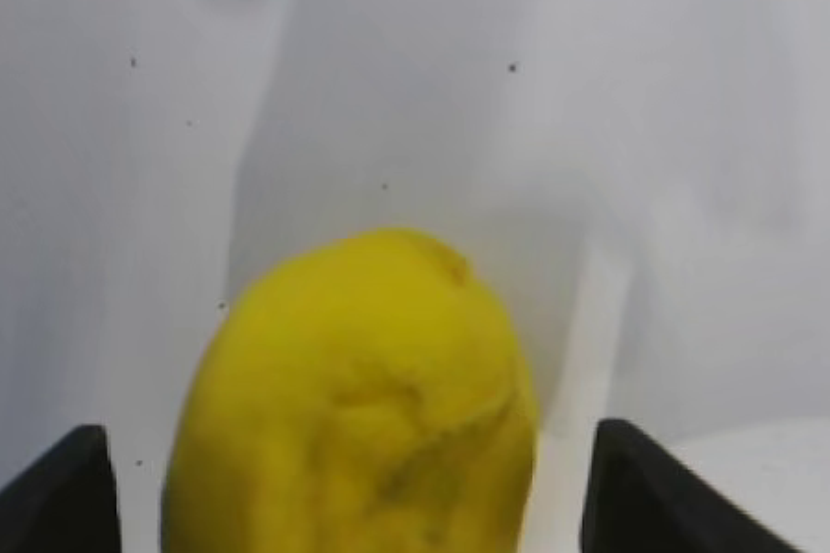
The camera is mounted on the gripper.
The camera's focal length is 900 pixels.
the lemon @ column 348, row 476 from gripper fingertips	0.9 centimeters
